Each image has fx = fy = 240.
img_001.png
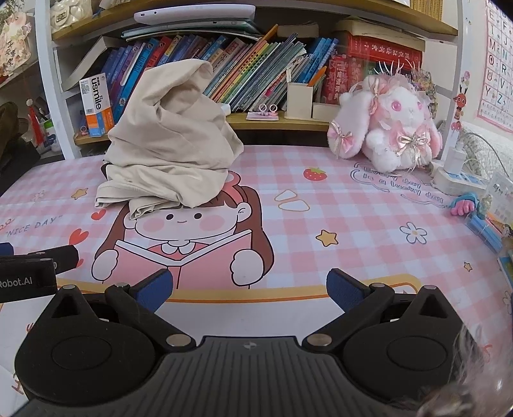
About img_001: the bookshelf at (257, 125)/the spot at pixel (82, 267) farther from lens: bookshelf at (257, 125)
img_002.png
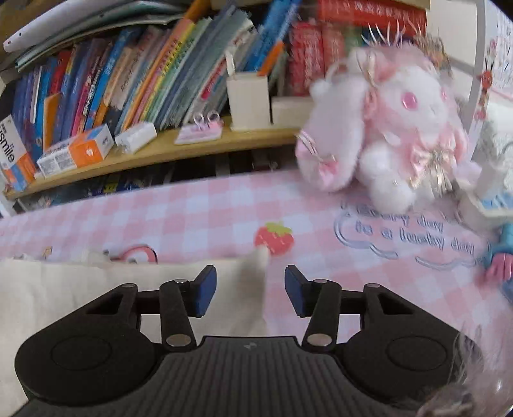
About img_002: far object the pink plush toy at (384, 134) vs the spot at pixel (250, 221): spot at pixel (250, 221)
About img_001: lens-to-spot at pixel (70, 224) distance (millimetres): 284
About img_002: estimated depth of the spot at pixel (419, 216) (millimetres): 224
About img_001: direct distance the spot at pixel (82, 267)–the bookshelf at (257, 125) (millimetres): 394
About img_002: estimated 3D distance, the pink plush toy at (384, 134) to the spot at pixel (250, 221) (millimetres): 163
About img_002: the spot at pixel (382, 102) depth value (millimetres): 182
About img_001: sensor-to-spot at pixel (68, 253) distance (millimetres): 140
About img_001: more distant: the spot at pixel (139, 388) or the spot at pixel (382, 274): spot at pixel (382, 274)
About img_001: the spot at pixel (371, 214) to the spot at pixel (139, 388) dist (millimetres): 316
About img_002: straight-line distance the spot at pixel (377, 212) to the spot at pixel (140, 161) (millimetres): 314
